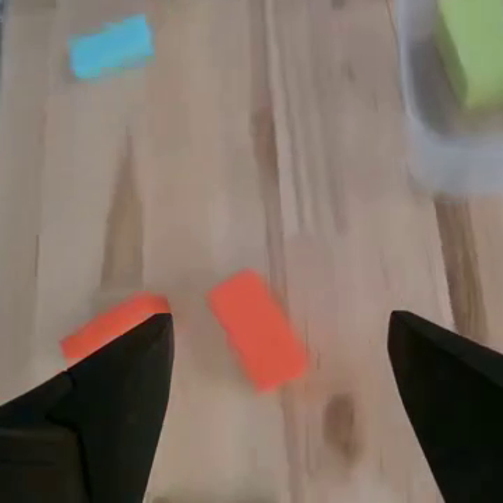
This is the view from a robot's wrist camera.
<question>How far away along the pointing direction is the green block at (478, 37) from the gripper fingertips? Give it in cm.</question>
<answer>16.5 cm</answer>
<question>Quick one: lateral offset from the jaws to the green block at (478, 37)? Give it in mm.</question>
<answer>112 mm right</answer>
